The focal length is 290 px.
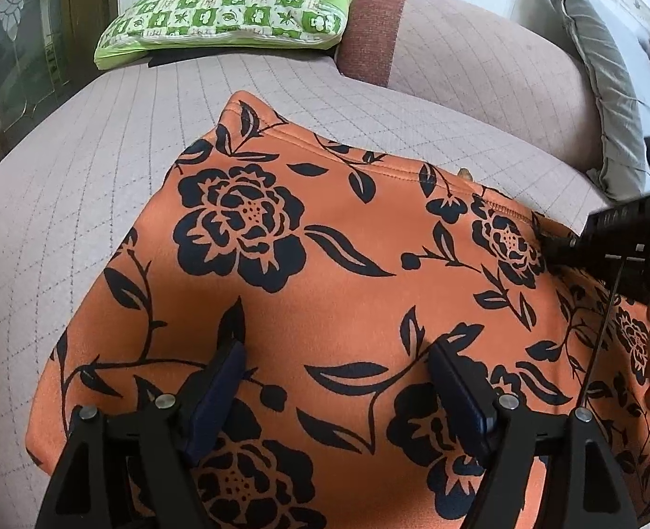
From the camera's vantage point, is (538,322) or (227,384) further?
(538,322)

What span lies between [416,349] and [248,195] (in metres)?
0.117

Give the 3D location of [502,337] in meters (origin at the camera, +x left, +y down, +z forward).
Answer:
(-0.095, 0.039, 0.130)

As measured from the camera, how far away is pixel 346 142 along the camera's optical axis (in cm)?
25.3

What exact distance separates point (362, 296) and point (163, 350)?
0.092 metres

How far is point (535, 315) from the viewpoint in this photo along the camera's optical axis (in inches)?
5.59

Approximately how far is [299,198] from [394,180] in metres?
0.070

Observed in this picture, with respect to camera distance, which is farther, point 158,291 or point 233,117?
point 233,117

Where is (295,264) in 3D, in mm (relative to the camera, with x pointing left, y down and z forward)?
(14, 0, 137)

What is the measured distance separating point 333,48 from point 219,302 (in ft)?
1.641

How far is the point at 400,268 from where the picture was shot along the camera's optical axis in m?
0.146

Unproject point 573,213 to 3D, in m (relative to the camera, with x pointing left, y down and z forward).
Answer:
(-0.305, -0.064, 0.254)

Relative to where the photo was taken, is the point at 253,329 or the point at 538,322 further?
the point at 538,322

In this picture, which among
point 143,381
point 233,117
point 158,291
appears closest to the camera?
point 143,381

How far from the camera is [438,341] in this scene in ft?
0.355

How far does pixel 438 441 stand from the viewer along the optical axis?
0.316ft

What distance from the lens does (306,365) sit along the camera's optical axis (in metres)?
0.112

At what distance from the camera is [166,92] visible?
0.974ft

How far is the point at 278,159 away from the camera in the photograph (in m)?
0.175

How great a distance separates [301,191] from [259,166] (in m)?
0.032

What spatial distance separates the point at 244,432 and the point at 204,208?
0.356 ft

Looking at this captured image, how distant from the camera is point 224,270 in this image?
12.6cm

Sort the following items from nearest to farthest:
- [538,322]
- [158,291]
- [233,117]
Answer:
[158,291] → [538,322] → [233,117]
